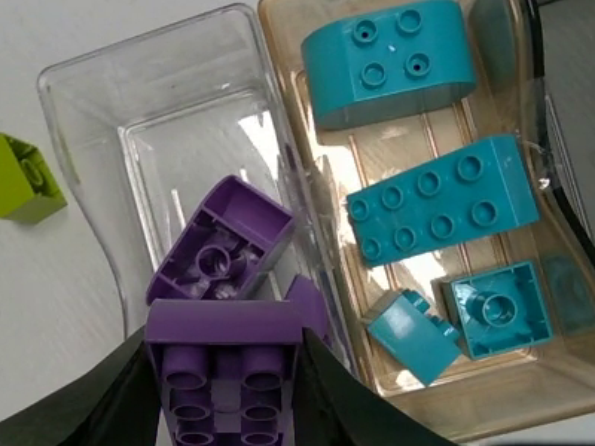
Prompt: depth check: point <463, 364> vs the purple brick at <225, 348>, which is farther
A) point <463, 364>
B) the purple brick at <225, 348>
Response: A

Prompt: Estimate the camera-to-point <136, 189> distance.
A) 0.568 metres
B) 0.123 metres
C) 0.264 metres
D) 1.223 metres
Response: C

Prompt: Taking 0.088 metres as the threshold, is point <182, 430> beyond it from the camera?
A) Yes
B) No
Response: A

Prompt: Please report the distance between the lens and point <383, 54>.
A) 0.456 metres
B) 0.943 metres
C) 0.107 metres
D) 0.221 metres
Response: D

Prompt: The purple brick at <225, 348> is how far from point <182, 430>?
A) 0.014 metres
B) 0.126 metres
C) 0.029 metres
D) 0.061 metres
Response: C

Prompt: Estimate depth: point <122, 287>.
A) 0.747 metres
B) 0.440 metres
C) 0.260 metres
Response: C

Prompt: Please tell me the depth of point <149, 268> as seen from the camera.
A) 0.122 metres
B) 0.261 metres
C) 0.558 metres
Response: B

